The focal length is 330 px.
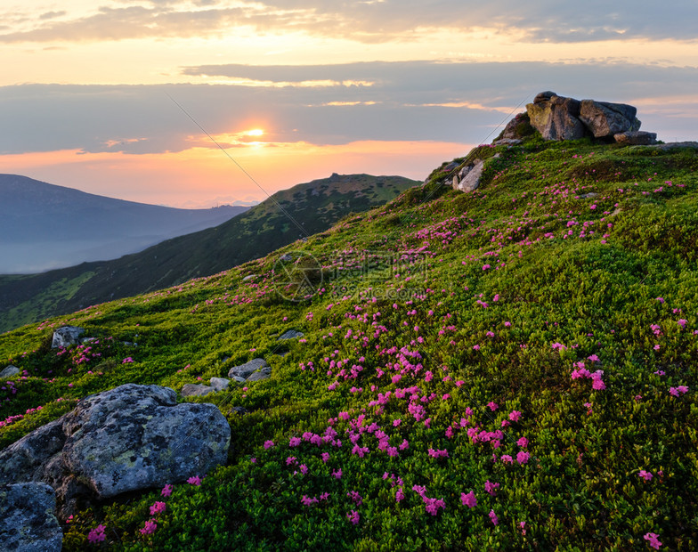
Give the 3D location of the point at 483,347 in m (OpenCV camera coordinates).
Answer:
(4.03, 2.14, 9.99)

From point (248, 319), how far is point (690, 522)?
61.2 ft

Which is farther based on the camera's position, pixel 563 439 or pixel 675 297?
pixel 675 297

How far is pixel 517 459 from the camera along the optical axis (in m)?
6.74

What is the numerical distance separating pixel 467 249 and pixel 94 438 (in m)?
18.3

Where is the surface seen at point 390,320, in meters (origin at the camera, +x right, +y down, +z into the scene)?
(1.64, 1.79, 13.29)

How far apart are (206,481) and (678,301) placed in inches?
510

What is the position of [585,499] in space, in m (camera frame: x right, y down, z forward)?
(4.05, 3.84, 5.73)

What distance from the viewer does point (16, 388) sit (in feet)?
45.1

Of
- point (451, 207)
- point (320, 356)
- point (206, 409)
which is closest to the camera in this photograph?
point (206, 409)

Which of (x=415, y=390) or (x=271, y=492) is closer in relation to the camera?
(x=271, y=492)

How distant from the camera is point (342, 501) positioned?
21.9 ft

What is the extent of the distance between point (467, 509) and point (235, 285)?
989 inches

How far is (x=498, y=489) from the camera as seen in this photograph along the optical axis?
6.42 meters

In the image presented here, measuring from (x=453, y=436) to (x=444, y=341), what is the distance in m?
3.59

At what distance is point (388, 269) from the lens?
20328mm

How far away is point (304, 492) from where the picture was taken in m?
6.82

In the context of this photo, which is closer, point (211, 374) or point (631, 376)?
point (631, 376)

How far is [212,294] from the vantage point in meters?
27.2

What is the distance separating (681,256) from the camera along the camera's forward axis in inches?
457

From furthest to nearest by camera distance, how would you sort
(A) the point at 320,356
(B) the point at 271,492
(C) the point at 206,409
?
1. (A) the point at 320,356
2. (C) the point at 206,409
3. (B) the point at 271,492

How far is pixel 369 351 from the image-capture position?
12055 millimetres

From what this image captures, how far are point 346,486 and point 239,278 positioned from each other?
25276 mm
